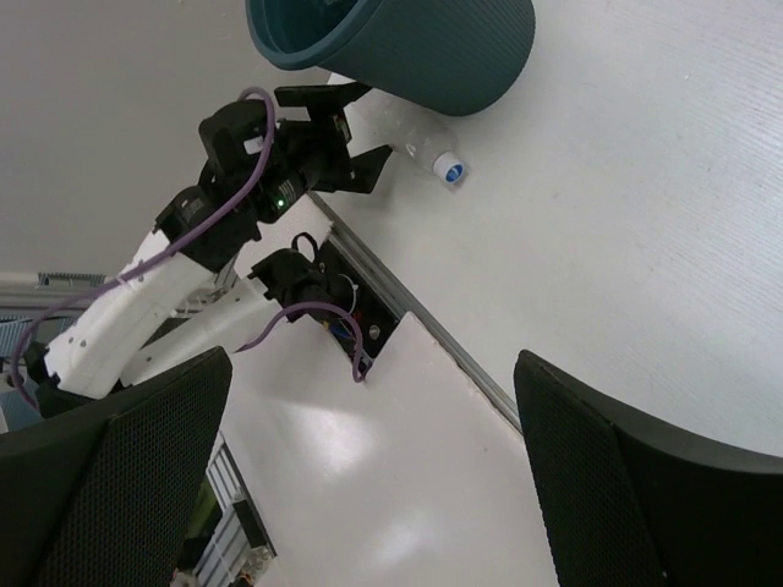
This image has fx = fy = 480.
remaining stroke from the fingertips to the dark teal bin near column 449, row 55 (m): 0.393
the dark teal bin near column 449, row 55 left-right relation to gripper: right
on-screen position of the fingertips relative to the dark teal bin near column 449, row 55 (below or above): below
